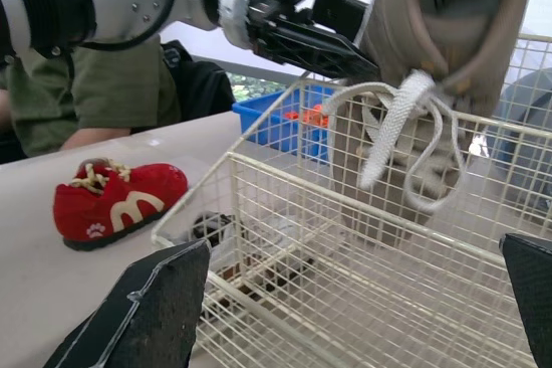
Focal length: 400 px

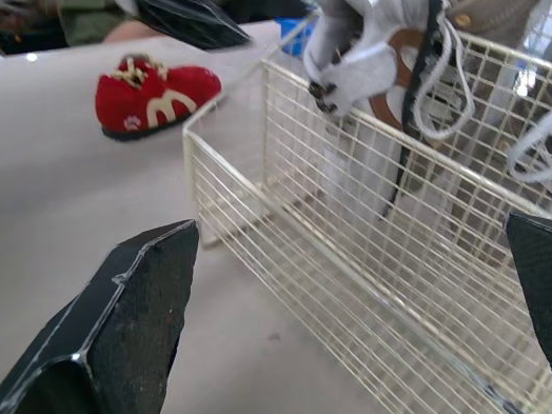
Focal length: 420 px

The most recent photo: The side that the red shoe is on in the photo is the left.
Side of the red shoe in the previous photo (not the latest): left.
